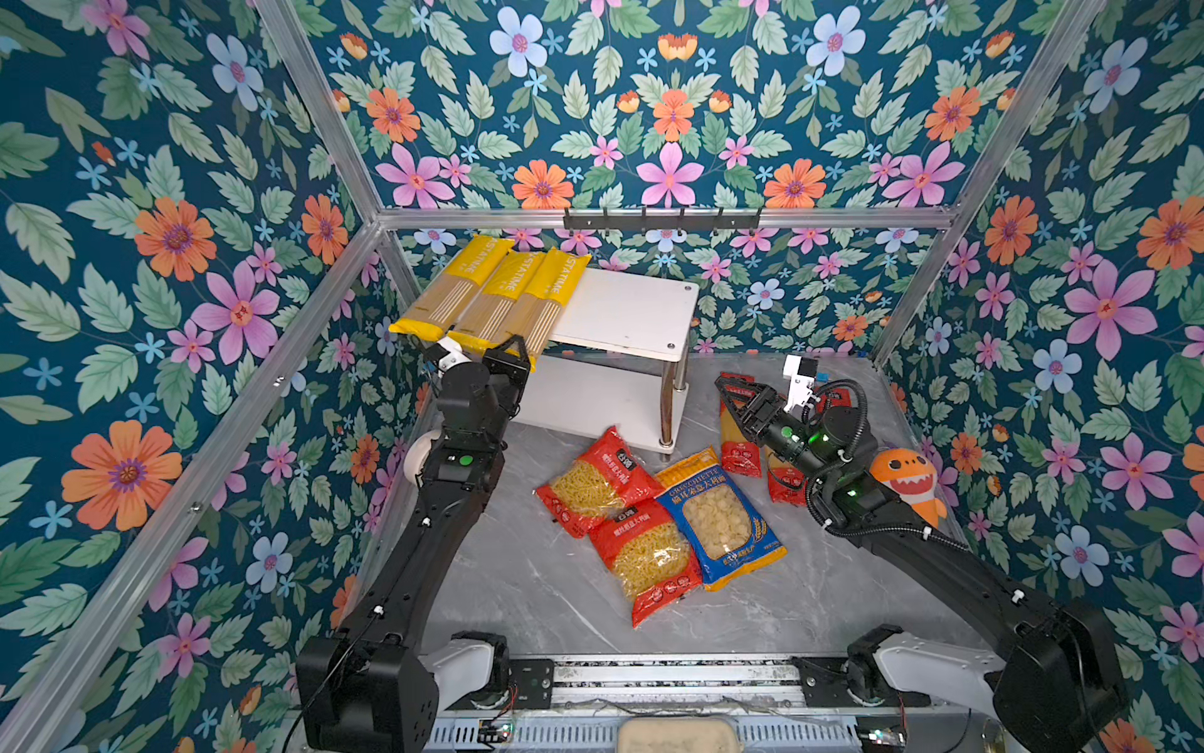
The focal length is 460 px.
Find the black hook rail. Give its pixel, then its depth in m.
(750, 222), 0.937 m
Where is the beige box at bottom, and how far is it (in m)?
(635, 734), 0.674 m
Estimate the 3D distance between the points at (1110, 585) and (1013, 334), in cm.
42.3
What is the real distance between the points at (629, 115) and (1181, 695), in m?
1.149
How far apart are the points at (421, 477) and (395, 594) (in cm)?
14.2
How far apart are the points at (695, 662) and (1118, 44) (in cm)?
112.8
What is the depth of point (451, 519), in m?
0.510
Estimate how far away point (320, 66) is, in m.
0.757
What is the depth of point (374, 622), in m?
0.414
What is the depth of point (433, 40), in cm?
72.3
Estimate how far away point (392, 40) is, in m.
0.722
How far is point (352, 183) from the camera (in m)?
0.882
